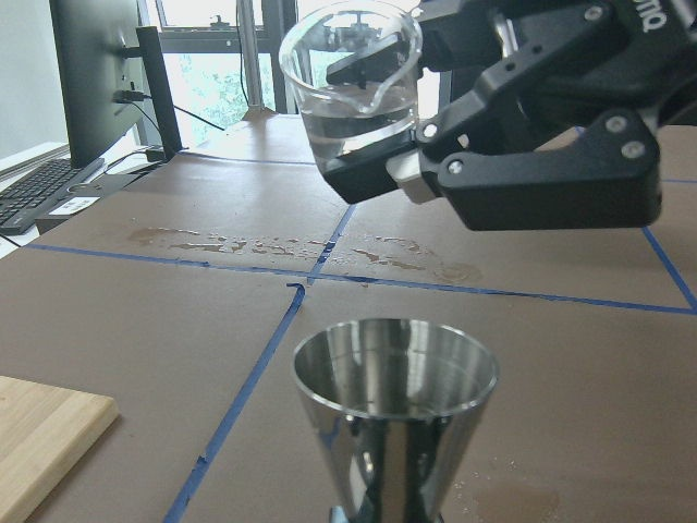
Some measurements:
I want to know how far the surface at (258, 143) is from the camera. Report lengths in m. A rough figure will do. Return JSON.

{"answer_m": 1.09}

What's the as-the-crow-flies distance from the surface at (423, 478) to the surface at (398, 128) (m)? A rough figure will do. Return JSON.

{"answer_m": 0.12}

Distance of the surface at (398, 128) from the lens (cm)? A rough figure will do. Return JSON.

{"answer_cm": 18}

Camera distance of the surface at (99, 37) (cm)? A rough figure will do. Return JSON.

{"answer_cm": 89}

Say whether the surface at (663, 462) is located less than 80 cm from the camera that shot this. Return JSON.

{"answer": true}

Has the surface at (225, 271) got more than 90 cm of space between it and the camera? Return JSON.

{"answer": false}

